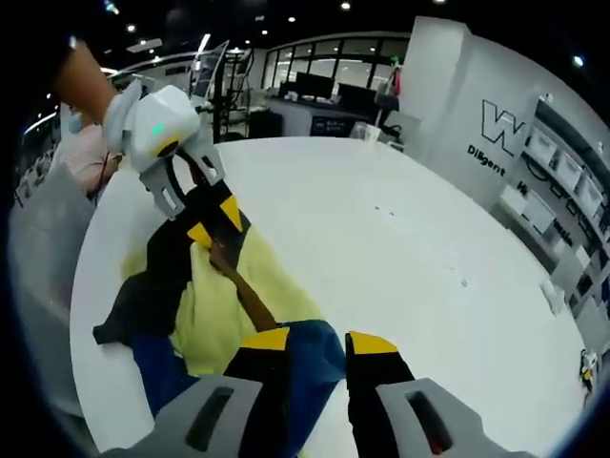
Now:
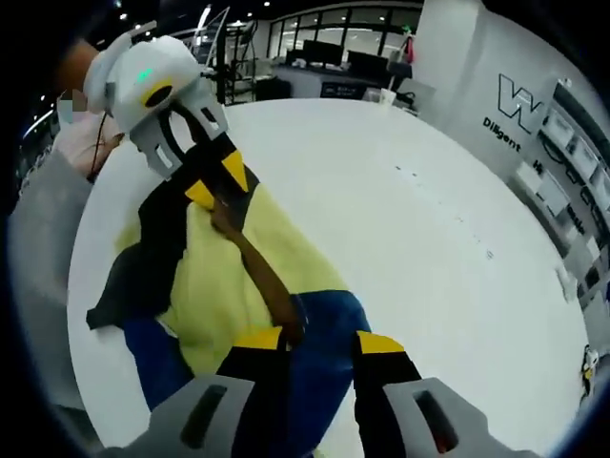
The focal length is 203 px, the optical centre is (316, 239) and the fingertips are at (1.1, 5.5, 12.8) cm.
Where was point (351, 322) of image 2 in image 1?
[328, 347]
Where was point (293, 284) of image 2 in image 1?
[279, 315]
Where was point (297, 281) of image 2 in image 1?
[283, 312]
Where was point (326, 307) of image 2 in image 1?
[307, 334]
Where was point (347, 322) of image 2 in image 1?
[325, 347]
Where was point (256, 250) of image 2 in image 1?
[249, 285]
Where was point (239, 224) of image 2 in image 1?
[234, 262]
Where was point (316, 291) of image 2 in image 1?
[299, 321]
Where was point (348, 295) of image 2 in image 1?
[325, 324]
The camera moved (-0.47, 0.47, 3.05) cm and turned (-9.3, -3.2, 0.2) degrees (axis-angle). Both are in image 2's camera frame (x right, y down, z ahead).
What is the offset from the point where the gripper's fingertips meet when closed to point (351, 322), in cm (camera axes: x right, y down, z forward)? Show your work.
Same point in image 1: (328, 347)
Lens distortion: too large to triangulate
Depth ≈ 13.6 cm
Right of the camera ≈ 2.5 cm
Down from the camera ≈ 6.0 cm
From the fingertips = (right, down, depth) - fingertips = (2.5, 6.0, 13.6) - (1.1, 5.5, 12.8) = (1.4, 0.5, 0.8) cm
If I closed now, would that point be between the fingertips? maybe
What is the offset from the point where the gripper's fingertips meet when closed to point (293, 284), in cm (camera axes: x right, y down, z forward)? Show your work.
Same point in image 1: (279, 315)
Lens distortion: small
Corrected for the turn = (279, 315) rotated by (9.3, 3.2, -0.2) degrees = (292, 279)
Parallax in y = 279 - 284 = -5 px, too small to triangulate
Depth ≈ 16.6 cm
Right of the camera = (x - centre x) * depth / focal length = (293 - 316) * 16.6 / 203 = -1.9 cm
Down from the camera = (y - centre y) * depth / focal length = (284 - 239) * 16.6 / 203 = 3.7 cm
From the fingertips = (right, down, depth) - fingertips = (-1.9, 3.7, 16.6) - (1.1, 5.5, 12.8) = (-3.0, -1.8, 3.8) cm
If I closed now, would that point be between the fingertips? no
